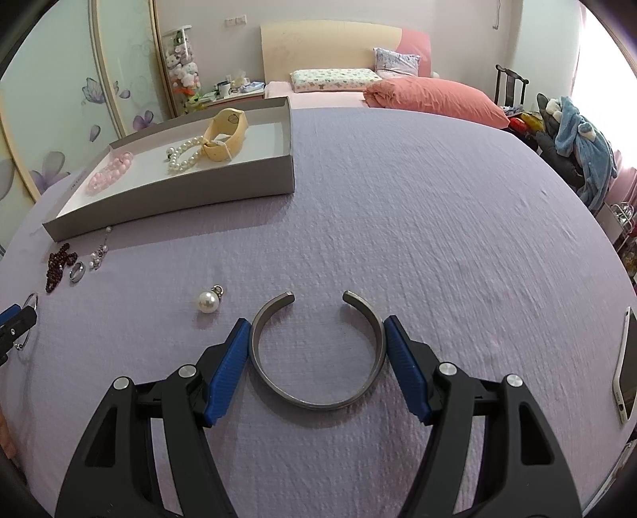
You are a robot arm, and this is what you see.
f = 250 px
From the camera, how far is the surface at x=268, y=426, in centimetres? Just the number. 9.3
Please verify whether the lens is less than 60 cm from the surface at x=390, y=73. no
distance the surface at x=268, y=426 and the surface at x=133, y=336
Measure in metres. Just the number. 0.101
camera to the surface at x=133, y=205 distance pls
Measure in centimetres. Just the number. 17.0
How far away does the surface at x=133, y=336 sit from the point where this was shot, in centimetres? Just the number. 11.7
